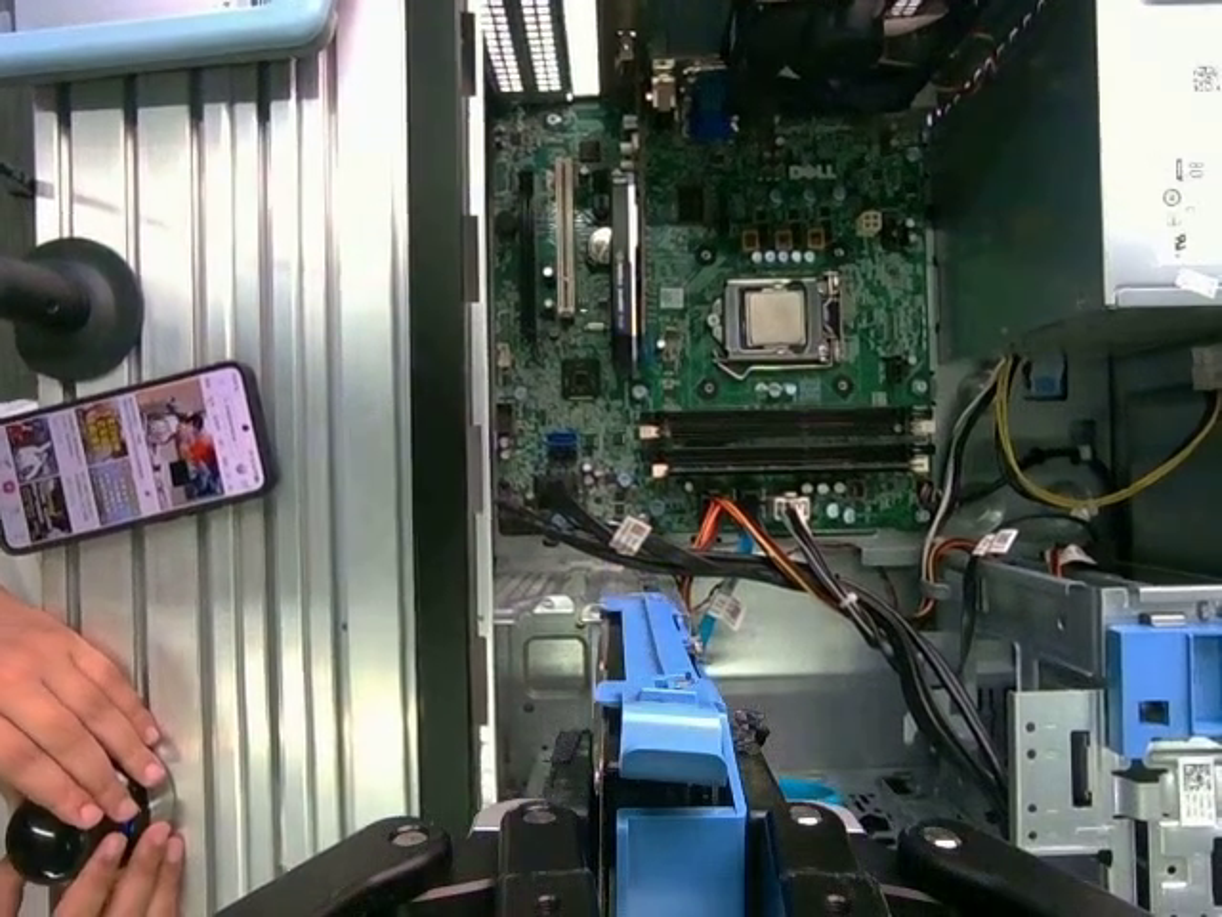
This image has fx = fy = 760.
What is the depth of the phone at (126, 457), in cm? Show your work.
Actual span ≈ 7.7 cm
Opposite edges: (110, 393), (143, 523)
Span in the image = sqrt((143 - 110)^2 + (523 - 393)^2) = 134 px
Distance from the camera = focal length * actual span / span in the image = 760 * 7.7 / 134 = 43.7 cm
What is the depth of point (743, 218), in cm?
42.2
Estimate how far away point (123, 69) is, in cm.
42.4
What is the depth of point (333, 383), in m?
0.440
